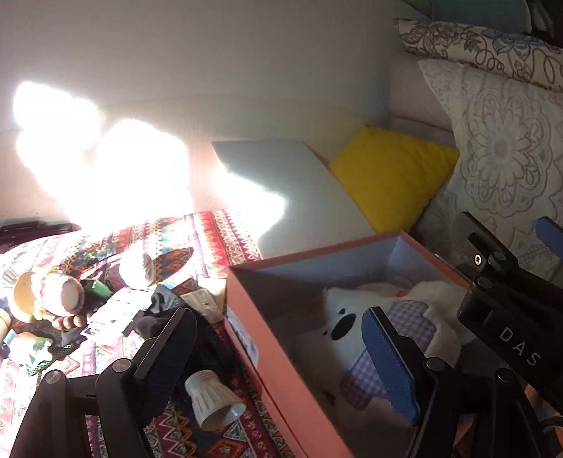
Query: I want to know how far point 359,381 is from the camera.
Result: The depth is 18.2 cm.
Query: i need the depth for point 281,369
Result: That's 17.2 cm.
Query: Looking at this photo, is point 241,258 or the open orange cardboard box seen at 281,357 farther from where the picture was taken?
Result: Point 241,258 sits farther back.
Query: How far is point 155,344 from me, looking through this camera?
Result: Depth: 6.9 cm.
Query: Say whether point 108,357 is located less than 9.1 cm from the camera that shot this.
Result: no
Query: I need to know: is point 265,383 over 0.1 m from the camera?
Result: yes
